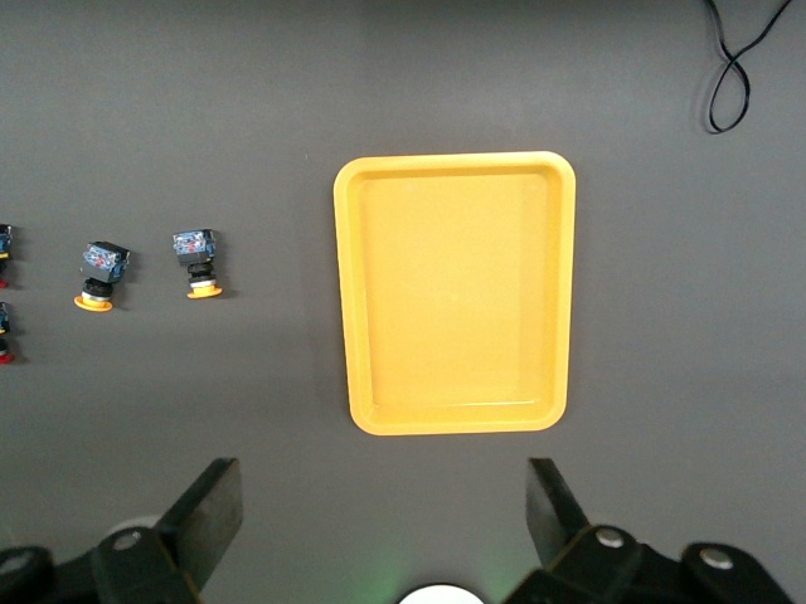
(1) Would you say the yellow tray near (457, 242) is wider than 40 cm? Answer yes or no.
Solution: No.
